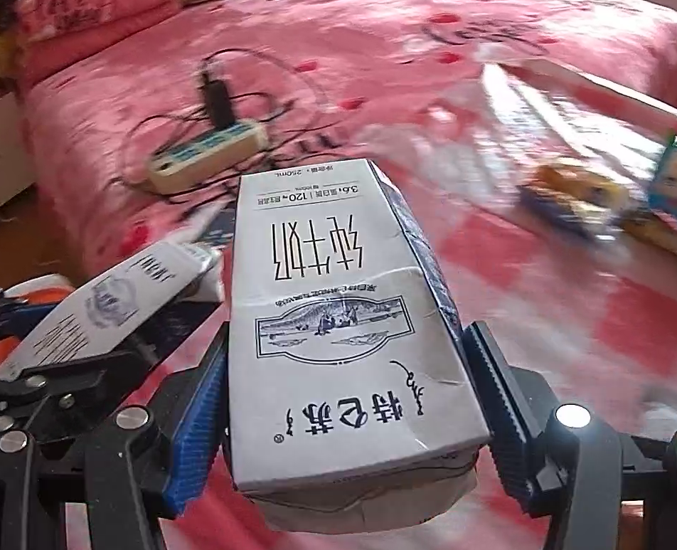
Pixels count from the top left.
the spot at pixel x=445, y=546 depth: 16.4 cm
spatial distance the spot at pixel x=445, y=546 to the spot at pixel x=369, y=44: 87.4 cm
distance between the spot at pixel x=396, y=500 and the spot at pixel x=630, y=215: 25.5 cm
